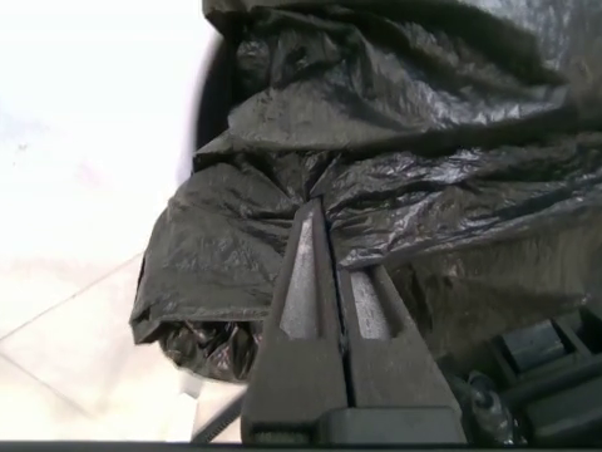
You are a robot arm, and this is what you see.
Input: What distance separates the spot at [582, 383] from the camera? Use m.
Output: The depth is 0.392 meters.
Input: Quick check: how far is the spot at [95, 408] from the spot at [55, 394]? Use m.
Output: Roughly 0.064 meters in a straight line.
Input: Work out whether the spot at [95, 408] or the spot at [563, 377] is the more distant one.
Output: The spot at [95, 408] is further.
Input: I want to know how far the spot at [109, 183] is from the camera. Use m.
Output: Estimated at 0.441 meters.
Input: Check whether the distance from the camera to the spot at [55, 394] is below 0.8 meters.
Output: yes
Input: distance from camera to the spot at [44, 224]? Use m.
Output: The camera is 0.461 meters from the spot at [44, 224].
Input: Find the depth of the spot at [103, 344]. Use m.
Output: 0.563 meters.
